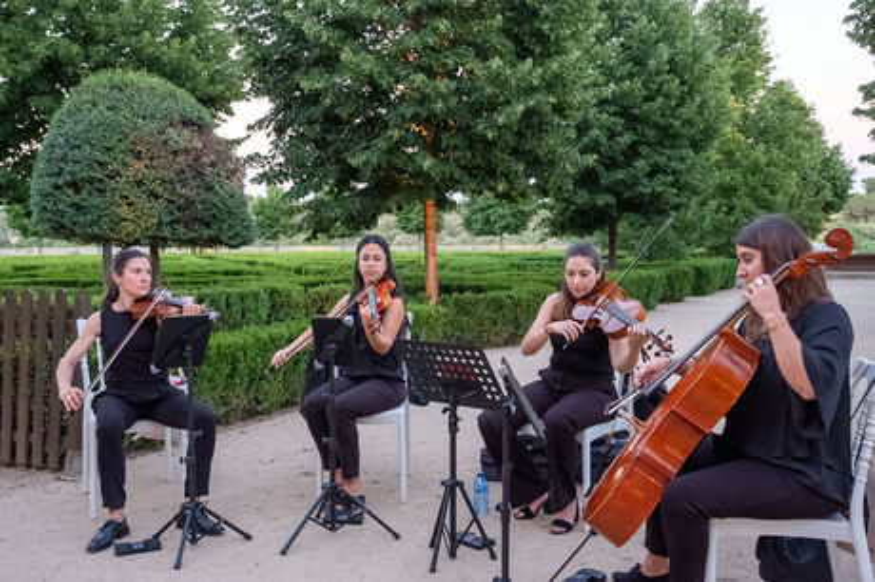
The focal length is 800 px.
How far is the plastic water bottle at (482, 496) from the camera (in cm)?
460.7
